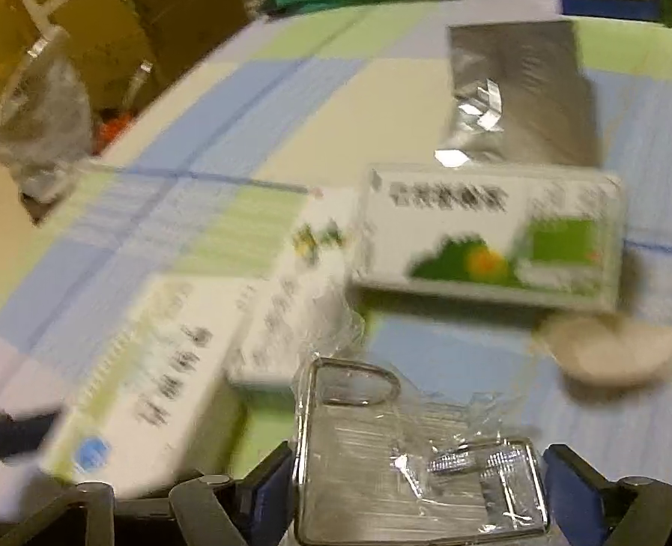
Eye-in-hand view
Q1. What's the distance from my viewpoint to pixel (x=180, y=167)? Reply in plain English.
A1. Pixel (x=180, y=167) is at a depth of 41.2 cm.

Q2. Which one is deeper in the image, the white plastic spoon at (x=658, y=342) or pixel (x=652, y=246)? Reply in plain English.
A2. Between the white plastic spoon at (x=658, y=342) and pixel (x=652, y=246), the one that lies farther from the camera is pixel (x=652, y=246).

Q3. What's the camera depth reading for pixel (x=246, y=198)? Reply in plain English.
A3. Pixel (x=246, y=198) appears at a camera distance of 35.4 cm.

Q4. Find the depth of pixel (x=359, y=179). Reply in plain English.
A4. From the lens, pixel (x=359, y=179) is about 33.4 cm away.

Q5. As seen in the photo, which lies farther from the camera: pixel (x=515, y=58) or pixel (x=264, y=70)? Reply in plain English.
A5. Comparing pixel (x=264, y=70) and pixel (x=515, y=58), the more distant object is pixel (x=264, y=70).

